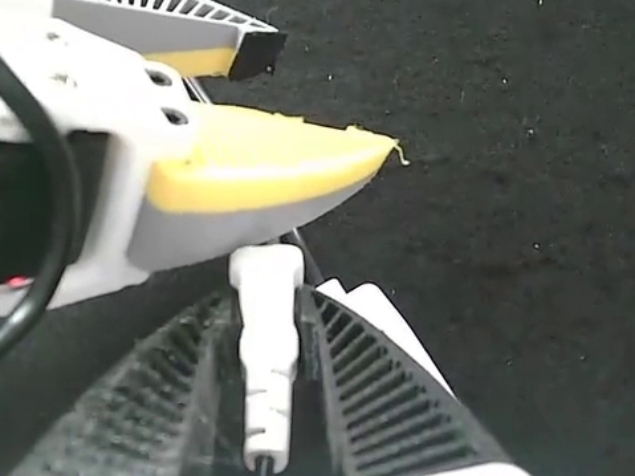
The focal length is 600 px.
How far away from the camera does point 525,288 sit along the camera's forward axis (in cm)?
20.6

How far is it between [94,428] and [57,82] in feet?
0.17

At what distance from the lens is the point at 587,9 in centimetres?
24.6

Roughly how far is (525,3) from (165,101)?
19.5cm

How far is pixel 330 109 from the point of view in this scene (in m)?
0.23

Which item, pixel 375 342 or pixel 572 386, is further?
pixel 572 386

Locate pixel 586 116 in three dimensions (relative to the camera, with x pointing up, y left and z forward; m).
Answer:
(0.046, -0.102, 0.229)

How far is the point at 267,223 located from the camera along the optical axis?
0.12 metres

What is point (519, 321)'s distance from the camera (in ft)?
0.66

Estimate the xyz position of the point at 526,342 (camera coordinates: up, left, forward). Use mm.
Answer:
(-34, -69, 200)

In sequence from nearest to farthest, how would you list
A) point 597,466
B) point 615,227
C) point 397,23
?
point 597,466, point 615,227, point 397,23

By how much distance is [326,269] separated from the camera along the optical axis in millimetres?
205

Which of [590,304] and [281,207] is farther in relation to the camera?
[590,304]

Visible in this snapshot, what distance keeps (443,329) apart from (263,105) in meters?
0.10

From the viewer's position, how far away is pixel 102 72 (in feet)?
0.32

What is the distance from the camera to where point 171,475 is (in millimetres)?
81

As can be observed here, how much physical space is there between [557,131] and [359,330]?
0.15 m
